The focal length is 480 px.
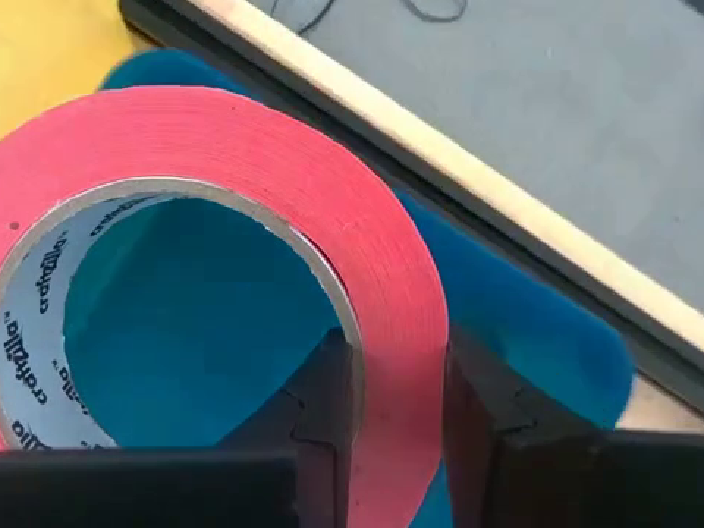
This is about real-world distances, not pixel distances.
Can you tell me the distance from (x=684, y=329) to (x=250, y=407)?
172mm

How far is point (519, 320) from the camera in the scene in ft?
0.472

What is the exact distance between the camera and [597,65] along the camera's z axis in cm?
83.6

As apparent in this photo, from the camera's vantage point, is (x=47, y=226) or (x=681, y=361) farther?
(x=681, y=361)

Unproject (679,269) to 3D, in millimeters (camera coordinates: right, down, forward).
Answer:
(555, 9, 811)

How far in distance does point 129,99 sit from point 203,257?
0.071 m

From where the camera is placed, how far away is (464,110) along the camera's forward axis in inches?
31.54

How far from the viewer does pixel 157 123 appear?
0.309ft

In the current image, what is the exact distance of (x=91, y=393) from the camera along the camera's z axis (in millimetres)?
149

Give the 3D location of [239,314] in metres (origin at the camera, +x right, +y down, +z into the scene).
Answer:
(-0.039, 0.017, 0.162)

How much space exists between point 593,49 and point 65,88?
2.933 feet

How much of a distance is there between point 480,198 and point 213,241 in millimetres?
100

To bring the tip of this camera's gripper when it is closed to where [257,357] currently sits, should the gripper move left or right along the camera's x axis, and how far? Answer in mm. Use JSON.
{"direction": "left", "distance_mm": 41}

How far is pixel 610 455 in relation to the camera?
0.041 meters

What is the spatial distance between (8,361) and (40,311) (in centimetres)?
1.4

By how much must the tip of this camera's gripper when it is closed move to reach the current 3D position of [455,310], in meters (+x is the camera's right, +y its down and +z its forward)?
(0.024, -0.005, 0.038)

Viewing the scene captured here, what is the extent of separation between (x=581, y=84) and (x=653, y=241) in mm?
296

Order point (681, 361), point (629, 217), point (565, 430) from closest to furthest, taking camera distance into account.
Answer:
point (565, 430) < point (681, 361) < point (629, 217)

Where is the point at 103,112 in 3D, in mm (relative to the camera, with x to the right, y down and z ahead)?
(-50, -31, 94)

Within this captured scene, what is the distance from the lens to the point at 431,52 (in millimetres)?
810

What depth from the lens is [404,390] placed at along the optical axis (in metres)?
0.095

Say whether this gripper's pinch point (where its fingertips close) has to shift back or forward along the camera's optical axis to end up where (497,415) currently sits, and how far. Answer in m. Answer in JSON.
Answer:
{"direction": "back", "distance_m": 0.043}

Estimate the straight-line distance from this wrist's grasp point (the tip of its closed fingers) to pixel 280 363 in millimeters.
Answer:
68

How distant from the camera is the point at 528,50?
0.835 metres

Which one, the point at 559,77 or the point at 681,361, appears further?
the point at 559,77

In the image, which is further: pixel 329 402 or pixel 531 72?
pixel 531 72

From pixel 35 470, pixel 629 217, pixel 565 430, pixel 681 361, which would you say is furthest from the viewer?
pixel 629 217
